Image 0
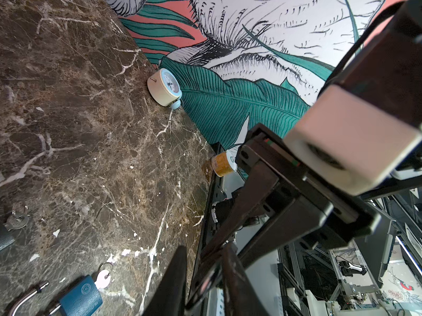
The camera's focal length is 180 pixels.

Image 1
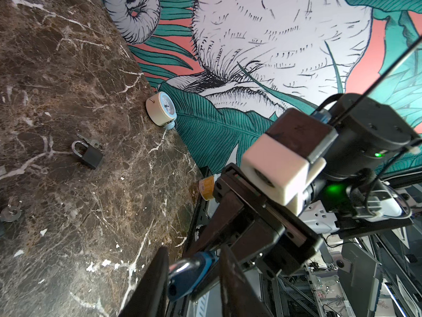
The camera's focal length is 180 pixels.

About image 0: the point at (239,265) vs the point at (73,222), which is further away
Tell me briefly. It's the point at (73,222).
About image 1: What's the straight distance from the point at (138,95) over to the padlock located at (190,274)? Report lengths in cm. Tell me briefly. Somewhere around 47.3 cm.
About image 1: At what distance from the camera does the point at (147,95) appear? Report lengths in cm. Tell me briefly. 52.9 cm, roughly.
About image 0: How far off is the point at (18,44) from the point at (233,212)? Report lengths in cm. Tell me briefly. Roughly 37.8 cm.
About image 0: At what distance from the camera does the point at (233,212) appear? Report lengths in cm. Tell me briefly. Somewhere near 12.8 cm.
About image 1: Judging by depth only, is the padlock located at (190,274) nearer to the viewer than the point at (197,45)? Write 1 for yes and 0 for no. 1
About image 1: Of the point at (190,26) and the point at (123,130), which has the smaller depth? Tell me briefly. The closer one is the point at (123,130).
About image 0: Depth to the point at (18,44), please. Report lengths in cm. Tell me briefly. Somewhere near 24.4 cm.
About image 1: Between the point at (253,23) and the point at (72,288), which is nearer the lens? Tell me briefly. The point at (72,288) is nearer.
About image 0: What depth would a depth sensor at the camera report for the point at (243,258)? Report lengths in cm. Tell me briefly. That's 11.9 cm.
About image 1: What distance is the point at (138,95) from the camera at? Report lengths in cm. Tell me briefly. Depth: 48.4 cm.
